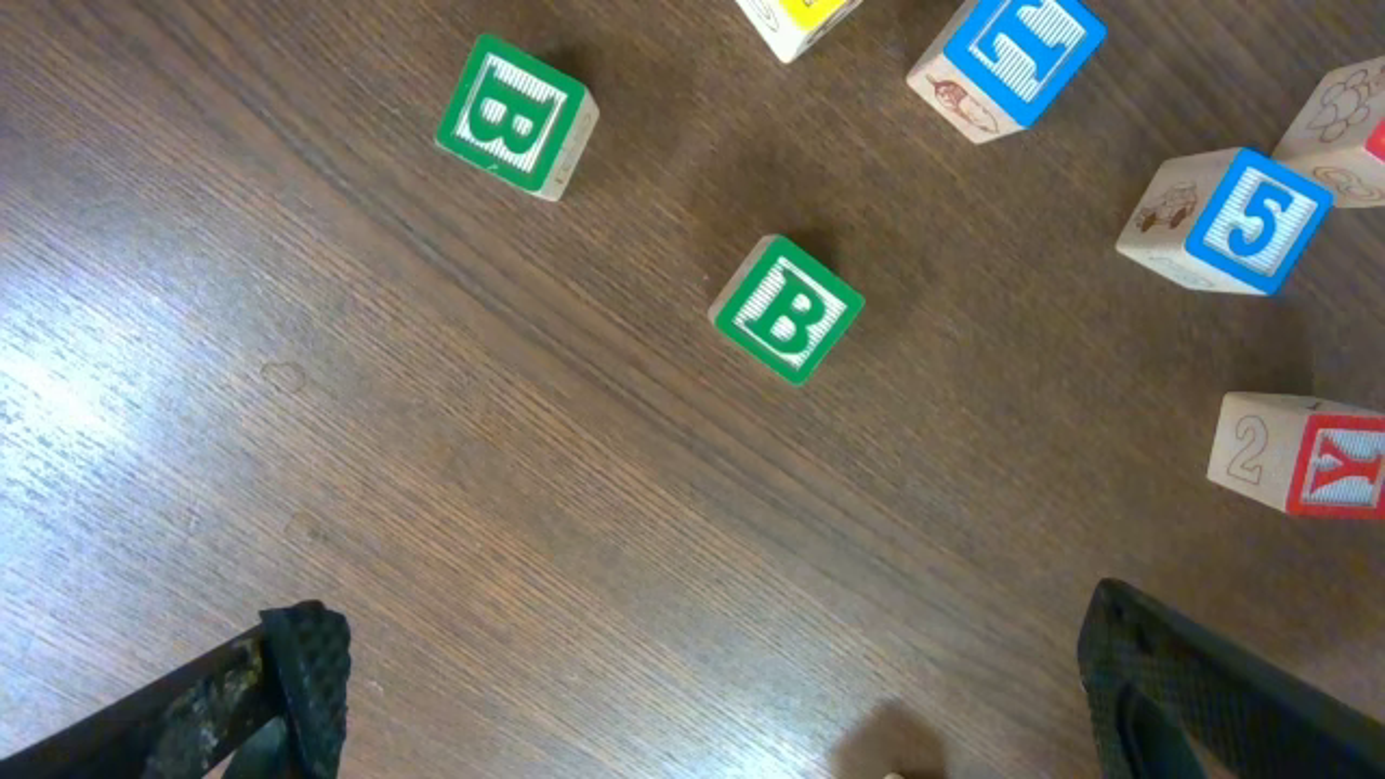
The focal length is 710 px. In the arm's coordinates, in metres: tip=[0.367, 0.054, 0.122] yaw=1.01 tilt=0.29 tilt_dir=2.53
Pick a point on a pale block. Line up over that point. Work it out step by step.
Pale block: at (1329, 150)
Spot straight below the gripper: (684, 426)
Error right in the image ≈ 0.177 m
Error up in the image ≈ 0.084 m
Image right, in the arm's axes = (cos(yaw), sin(yaw)) = (cos(1.01), sin(1.01)) = (0.532, 0.847)
Image up, in the arm's axes = (-sin(yaw), cos(yaw)) = (-0.847, 0.532)
Move = error right · image right + error up · image up = 0.177 · (0.532, 0.847) + 0.084 · (-0.847, 0.532) = (0.023, 0.195) m
Goal = tip + move = (0.367, 0.054) + (0.023, 0.195) = (0.390, 0.249) m
Length of the move = √(0.023² + 0.195²) = 0.196 m
Already lined up (within 0.02 m)? 0.196 ≥ 0.02, so no
